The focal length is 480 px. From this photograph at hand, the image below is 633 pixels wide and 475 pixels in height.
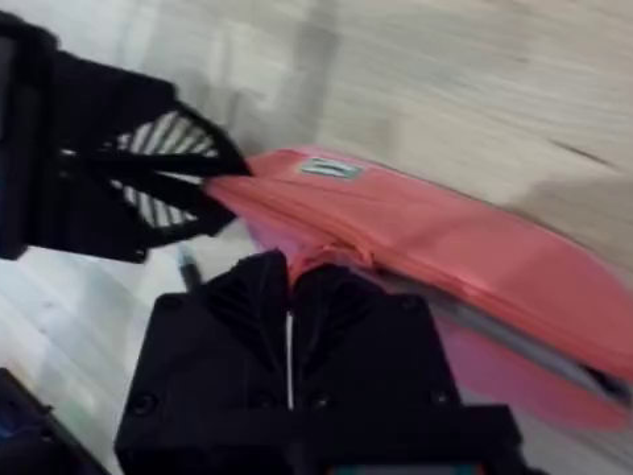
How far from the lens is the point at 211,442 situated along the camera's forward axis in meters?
0.097

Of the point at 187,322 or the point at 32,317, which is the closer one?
the point at 187,322

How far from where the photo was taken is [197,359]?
124mm

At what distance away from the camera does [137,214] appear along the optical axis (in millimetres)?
222

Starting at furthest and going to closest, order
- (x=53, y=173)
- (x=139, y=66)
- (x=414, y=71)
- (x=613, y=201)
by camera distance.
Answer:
(x=139, y=66)
(x=414, y=71)
(x=613, y=201)
(x=53, y=173)

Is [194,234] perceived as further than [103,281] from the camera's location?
No

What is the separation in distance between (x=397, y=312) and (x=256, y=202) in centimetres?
11.1

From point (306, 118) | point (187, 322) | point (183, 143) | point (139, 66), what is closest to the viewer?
point (187, 322)

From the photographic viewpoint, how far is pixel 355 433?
9.9 cm

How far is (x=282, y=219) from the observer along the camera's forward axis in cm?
22.4

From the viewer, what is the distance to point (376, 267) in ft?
0.691

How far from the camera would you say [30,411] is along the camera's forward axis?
428 mm

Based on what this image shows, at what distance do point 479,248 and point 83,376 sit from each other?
36.2 cm

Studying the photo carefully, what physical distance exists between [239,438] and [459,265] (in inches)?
5.34

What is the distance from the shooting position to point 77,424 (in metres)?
0.418

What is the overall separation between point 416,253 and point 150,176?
12.9 cm

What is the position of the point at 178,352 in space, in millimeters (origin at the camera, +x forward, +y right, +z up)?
(126, -36, -30)

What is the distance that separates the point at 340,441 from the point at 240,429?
0.020 meters

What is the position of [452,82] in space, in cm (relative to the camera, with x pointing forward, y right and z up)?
(28.5, 7.9, 9.0)

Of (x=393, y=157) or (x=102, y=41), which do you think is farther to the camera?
(x=102, y=41)

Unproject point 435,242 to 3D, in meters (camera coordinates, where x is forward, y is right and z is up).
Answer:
(0.215, 0.052, -0.002)

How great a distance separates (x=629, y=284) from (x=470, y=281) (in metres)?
0.108

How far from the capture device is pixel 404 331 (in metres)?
0.135
